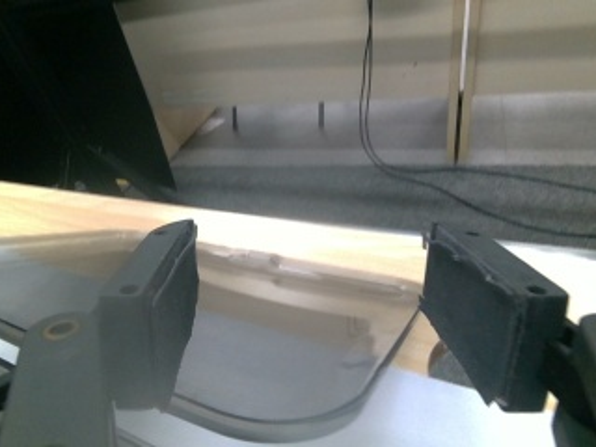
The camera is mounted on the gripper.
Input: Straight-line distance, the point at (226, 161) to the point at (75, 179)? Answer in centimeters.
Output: About 58.8 cm
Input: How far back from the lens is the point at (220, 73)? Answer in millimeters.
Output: About 1387 mm
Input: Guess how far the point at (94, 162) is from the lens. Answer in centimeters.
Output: About 138.6 cm
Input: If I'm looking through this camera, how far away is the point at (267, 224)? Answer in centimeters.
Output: About 31.6 cm
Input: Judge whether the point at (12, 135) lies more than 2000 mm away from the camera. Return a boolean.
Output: False
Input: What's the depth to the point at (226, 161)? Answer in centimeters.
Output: About 170.1 cm
